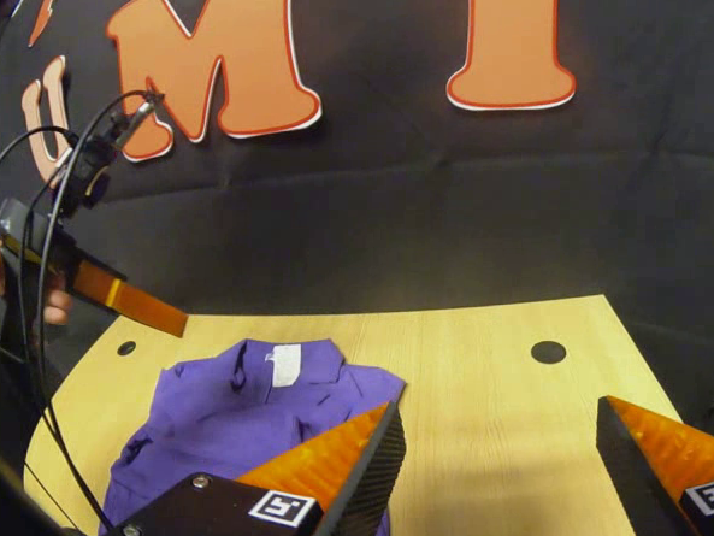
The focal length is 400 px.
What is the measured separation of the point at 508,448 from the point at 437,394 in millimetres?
135

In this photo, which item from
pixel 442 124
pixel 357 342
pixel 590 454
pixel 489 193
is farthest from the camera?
pixel 357 342

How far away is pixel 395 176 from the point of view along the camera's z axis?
49.6cm

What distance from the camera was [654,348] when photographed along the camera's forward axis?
0.58 metres

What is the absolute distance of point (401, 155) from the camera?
47.4 cm

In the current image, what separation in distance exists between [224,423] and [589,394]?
0.51m

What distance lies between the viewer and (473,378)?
1.647 feet

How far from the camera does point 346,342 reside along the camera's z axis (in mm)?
640

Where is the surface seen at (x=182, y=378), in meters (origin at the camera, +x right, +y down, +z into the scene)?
(-0.319, 0.211, 0.599)

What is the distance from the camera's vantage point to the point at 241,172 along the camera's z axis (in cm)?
52.8

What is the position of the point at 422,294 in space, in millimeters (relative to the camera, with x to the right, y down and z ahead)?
(108, 51, 643)

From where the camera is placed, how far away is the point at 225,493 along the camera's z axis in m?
0.08

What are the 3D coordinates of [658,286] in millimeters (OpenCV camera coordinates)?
(512, 44, 521)

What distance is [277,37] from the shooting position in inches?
15.23

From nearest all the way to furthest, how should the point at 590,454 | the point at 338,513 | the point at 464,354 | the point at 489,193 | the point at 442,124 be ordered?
the point at 338,513
the point at 590,454
the point at 442,124
the point at 489,193
the point at 464,354

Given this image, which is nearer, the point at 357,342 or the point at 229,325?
the point at 357,342

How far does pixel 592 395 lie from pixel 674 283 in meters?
0.30

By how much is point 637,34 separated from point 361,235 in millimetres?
496

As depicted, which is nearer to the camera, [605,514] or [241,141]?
[605,514]

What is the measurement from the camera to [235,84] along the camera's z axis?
0.43 m

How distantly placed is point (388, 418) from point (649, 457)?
9.3cm

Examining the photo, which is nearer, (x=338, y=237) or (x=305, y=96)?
(x=305, y=96)

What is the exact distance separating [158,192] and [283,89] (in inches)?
11.79
